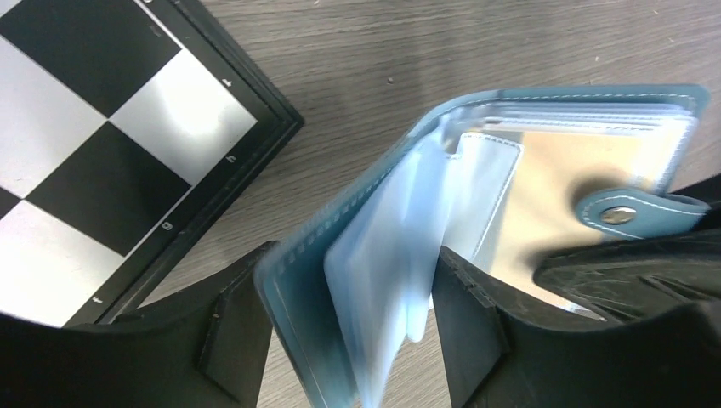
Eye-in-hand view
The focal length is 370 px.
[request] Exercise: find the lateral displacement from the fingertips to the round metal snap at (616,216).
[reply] right: 8.8cm
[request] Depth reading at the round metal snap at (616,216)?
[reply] about 12.1cm
